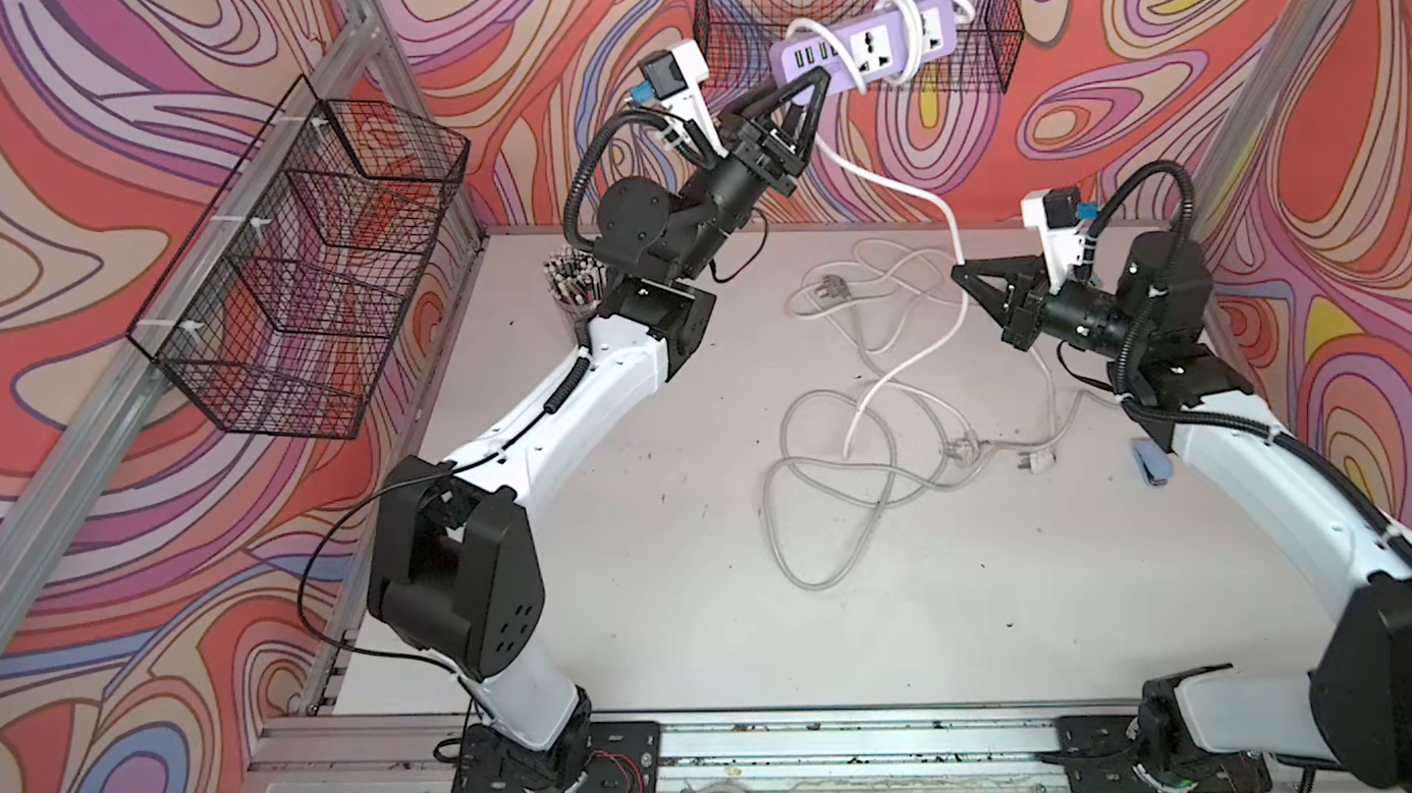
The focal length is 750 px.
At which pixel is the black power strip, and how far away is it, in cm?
(882, 409), 101.2 cm
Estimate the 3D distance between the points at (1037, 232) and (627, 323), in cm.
36.9
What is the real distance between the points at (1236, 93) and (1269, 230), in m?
0.20
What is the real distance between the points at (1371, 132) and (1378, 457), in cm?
37.4
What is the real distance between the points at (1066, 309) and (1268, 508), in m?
0.23
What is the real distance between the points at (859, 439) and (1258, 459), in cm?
52.0
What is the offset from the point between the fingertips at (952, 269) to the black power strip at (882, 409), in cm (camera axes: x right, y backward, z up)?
-4.2, -25.3, -18.0
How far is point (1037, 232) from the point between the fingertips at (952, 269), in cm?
10.9
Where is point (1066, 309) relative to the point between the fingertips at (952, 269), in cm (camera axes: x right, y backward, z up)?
9.0, 7.4, -4.1
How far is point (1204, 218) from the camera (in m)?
1.22
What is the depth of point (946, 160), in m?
1.18
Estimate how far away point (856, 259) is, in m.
1.16
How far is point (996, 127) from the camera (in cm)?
112.6
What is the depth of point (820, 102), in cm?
61.7
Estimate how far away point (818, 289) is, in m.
1.13
